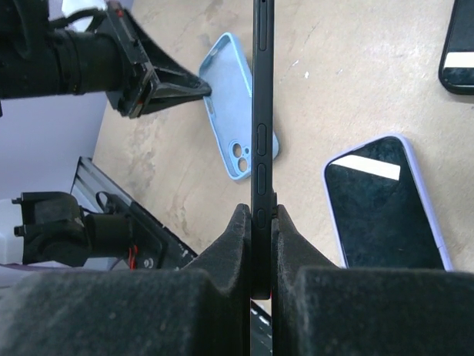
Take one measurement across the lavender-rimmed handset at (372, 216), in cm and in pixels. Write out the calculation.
True size ≈ 7.6 cm
Endpoints: (333, 228), (429, 199)
Size in the image = √((429 − 333)² + (228 − 199)²) = 100 px
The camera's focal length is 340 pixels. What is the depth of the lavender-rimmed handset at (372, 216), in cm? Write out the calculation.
Depth = focal length × true size ÷ size in the image = 340 × 7.6 ÷ 100 = 25.8 cm
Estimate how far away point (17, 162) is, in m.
0.623
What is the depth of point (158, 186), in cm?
48.9
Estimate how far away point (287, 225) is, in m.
0.116
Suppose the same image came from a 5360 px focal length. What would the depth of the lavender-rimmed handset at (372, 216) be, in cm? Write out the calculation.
Depth = focal length × true size ÷ size in the image = 5360 × 7.6 ÷ 100 = 407.4 cm
